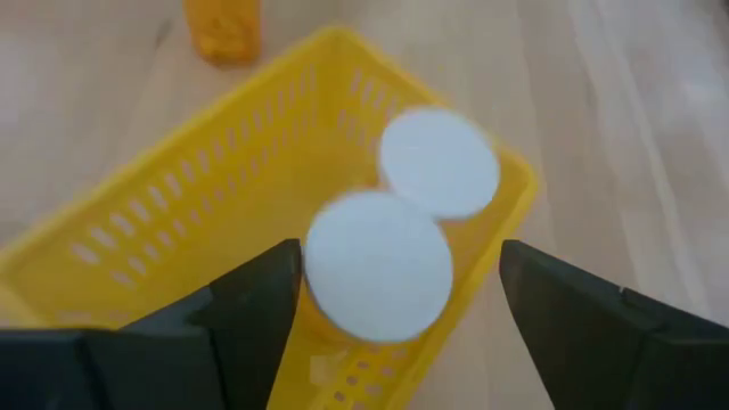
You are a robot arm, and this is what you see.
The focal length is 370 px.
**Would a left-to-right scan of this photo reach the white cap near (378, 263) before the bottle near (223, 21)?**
no

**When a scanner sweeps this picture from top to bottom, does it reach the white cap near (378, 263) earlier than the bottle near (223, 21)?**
no

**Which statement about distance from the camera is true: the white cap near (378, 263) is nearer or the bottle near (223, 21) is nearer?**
the white cap is nearer

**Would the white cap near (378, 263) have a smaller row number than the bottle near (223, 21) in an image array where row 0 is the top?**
no

